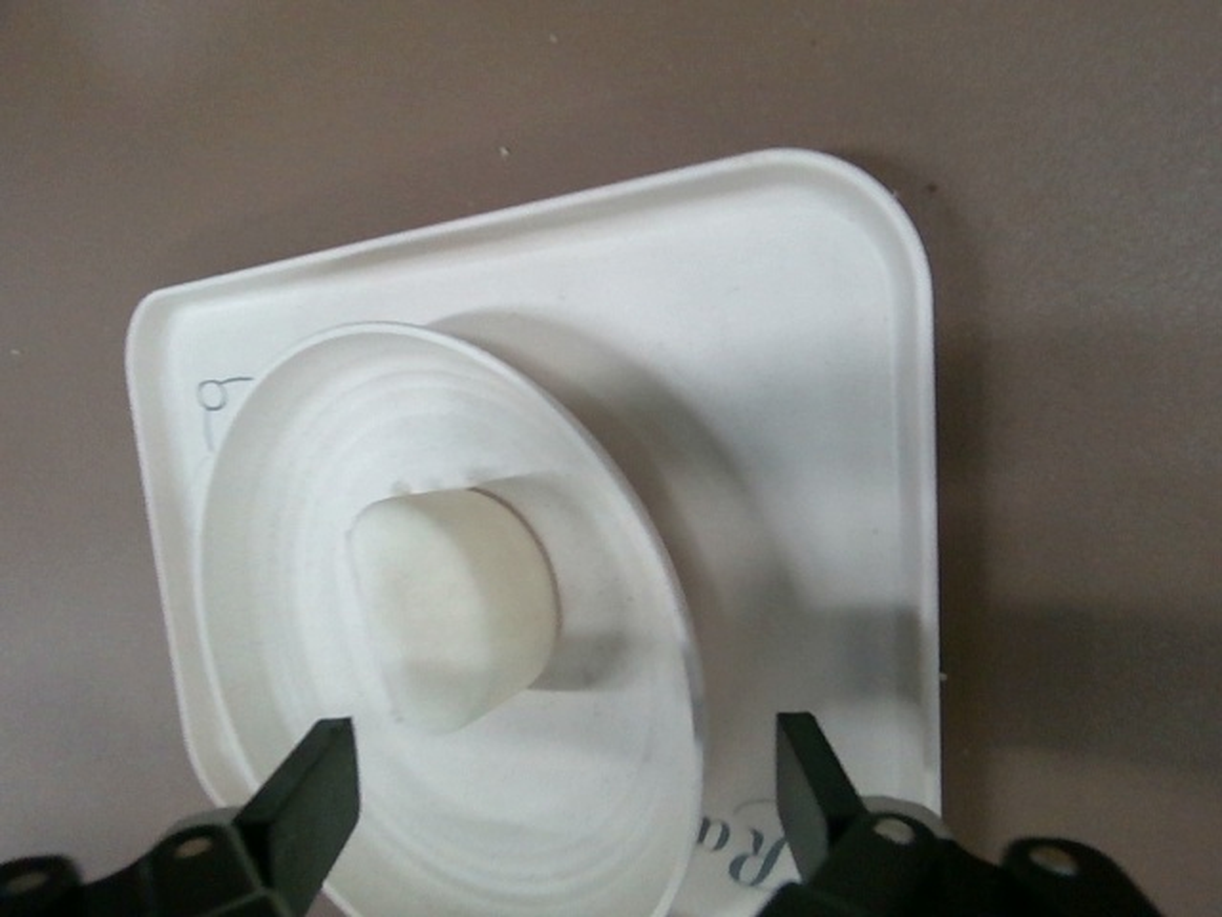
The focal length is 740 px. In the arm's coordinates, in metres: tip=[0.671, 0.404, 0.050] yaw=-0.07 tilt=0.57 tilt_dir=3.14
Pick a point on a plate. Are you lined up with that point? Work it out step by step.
Plate: pixel (287, 574)
Where the gripper would land: (664, 658)
Error right in the picture ~ -0.154 m
Error up in the picture ~ 0.002 m
Picture right, in the arm's axes = (cos(yaw), sin(yaw)) = (cos(-0.07), sin(-0.07)) = (0.998, -0.070)
Picture up, in the arm's axes = (-sin(yaw), cos(yaw)) = (0.070, 0.998)
Move = error right * picture right + error up * picture up = -0.154 * (0.998, -0.070) + 0.002 * (0.070, 0.998) = (-0.154, 0.013) m
Goal = tip + move = (0.671, 0.404) + (-0.154, 0.013) = (0.517, 0.417) m
Length of the move = sqrt((-0.154)**2 + 0.013**2) = 0.155 m
Lined up (within 0.02 m)? 0.155 >= 0.02, so no
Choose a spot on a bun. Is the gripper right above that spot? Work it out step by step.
Bun: pixel (449, 602)
Where the gripper would land: (664, 658)
Error right in the picture ~ -0.037 m
Error up in the picture ~ 0.021 m
Picture right, in the arm's axes = (cos(yaw), sin(yaw)) = (cos(-0.07), sin(-0.07)) = (0.998, -0.070)
Picture up, in the arm's axes = (-sin(yaw), cos(yaw)) = (0.070, 0.998)
Move = error right * picture right + error up * picture up = -0.037 * (0.998, -0.070) + 0.021 * (0.070, 0.998) = (-0.035, 0.024) m
Goal = tip + move = (0.671, 0.404) + (-0.035, 0.024) = (0.636, 0.428) m
Length of the move = sqrt((-0.035)**2 + 0.024**2) = 0.042 m
Lined up (within 0.02 m)? 0.042 >= 0.02, so no
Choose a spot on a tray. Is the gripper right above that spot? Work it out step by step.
Tray: pixel (764, 383)
Where the gripper would land: (664, 658)
Error right in the picture ~ 0.028 m
Error up in the picture ~ 0.075 m
Picture right, in the arm's axes = (cos(yaw), sin(yaw)) = (cos(-0.07), sin(-0.07)) = (0.998, -0.070)
Picture up, in the arm's axes = (-sin(yaw), cos(yaw)) = (0.070, 0.998)
Move = error right * picture right + error up * picture up = 0.028 * (0.998, -0.070) + 0.075 * (0.070, 0.998) = (0.033, 0.073) m
Goal = tip + move = (0.671, 0.404) + (0.033, 0.073) = (0.704, 0.477) m
Length of the move = sqrt(0.033**2 + 0.073**2) = 0.080 m
Lined up (within 0.02 m)? 0.080 >= 0.02, so no
